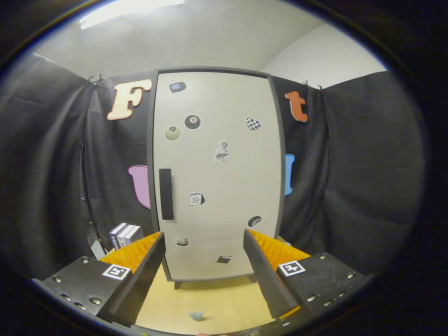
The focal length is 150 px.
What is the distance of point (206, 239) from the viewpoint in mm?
408

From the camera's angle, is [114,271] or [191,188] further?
[191,188]

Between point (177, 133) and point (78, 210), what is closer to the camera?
point (177, 133)

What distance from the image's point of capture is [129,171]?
0.778 m

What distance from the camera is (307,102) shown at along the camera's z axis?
99.7cm

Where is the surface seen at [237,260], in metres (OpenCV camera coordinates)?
(0.056, 0.369, 0.443)

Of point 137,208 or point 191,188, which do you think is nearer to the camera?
point 191,188

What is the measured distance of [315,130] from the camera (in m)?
1.021

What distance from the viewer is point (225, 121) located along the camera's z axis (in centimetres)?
39.7

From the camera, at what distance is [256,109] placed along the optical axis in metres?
0.417

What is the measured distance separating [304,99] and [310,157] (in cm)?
53.4

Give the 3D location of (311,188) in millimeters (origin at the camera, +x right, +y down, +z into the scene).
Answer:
(683, 172, 1032)

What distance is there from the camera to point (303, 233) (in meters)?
1.087

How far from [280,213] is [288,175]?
0.609 meters

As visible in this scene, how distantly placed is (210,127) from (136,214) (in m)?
0.788

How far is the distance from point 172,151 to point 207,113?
149 millimetres

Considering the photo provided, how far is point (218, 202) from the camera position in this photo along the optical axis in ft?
1.319
